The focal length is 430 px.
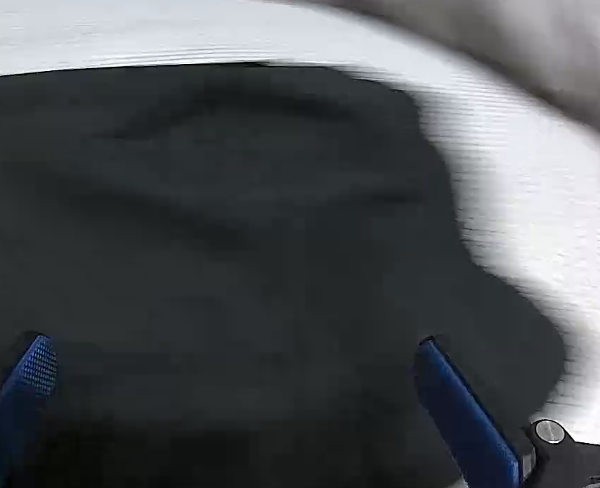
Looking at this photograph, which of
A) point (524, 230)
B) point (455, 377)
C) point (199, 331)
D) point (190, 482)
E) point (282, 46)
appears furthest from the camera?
point (282, 46)

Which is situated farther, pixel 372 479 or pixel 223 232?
pixel 223 232

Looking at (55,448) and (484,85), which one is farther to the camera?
(484,85)

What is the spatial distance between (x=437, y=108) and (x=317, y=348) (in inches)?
10.79

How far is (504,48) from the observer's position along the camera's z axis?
397 mm

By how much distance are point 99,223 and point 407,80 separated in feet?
1.039

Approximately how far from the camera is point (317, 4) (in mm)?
433

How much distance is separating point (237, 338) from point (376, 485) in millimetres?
81

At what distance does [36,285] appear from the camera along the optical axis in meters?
0.156

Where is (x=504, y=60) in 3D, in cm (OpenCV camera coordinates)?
(23.3, -19.1, 40.8)

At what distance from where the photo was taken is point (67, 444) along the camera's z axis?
123 millimetres

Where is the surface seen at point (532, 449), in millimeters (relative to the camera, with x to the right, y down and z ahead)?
(48, 41, 70)

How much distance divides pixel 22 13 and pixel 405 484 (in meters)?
0.487

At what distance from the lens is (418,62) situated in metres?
0.418

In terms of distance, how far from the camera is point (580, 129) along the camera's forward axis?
41.6 centimetres

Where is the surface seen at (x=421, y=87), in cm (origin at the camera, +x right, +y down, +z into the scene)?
(12.0, -14.4, 38.2)

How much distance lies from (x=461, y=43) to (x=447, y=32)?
0.77 inches

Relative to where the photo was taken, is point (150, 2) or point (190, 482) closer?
point (190, 482)

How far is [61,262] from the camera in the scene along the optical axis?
0.167 meters

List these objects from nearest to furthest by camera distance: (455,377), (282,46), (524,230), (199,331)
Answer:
1. (455,377)
2. (199,331)
3. (524,230)
4. (282,46)

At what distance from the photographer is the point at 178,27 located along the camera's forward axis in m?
0.355

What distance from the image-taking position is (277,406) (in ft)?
0.514

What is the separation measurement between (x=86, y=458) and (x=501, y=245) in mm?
268
